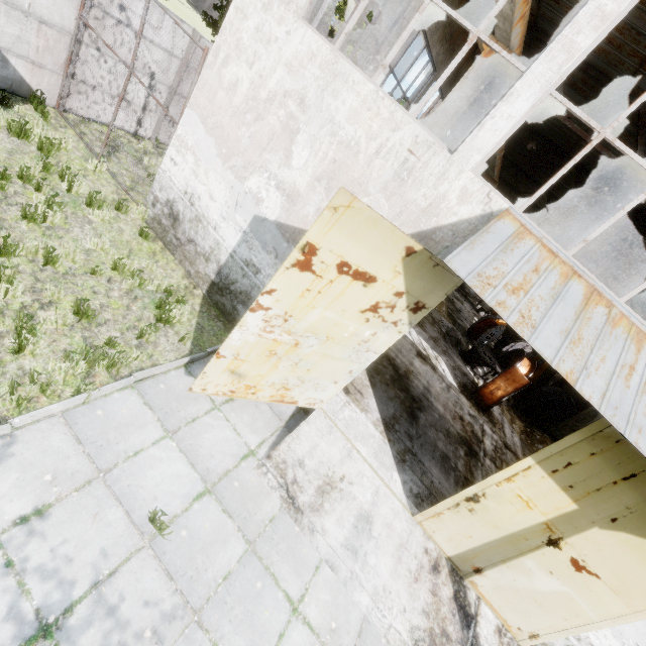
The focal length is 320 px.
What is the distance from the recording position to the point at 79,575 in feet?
11.0

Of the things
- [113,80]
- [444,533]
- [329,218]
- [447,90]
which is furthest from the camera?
[447,90]

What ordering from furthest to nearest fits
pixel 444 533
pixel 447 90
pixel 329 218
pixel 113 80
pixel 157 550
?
pixel 447 90 → pixel 113 80 → pixel 444 533 → pixel 157 550 → pixel 329 218

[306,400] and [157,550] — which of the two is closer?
[157,550]

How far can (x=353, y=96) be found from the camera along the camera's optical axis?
210 inches

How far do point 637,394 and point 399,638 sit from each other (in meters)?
4.89

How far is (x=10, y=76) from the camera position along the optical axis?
798cm

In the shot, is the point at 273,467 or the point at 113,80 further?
the point at 113,80

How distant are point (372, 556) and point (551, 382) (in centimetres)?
2721

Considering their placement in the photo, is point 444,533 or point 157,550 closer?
point 157,550

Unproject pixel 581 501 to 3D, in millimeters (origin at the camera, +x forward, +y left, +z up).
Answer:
(5023, -4027, -2771)

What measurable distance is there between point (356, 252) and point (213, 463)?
387cm

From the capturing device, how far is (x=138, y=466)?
4359 mm

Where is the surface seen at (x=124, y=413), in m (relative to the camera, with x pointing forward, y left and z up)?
(4.71, 2.89, -1.32)

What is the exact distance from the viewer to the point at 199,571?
4.00 metres

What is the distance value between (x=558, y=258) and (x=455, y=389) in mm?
9451

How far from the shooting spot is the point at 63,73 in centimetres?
861

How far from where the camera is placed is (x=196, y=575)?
3.96 metres

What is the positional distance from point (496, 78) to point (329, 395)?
33.8ft

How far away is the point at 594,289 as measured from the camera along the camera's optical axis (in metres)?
4.33

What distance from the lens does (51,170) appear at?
7.26 metres

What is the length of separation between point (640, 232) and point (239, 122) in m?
20.2

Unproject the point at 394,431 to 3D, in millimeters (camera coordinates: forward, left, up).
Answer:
(8086, -1781, -2716)
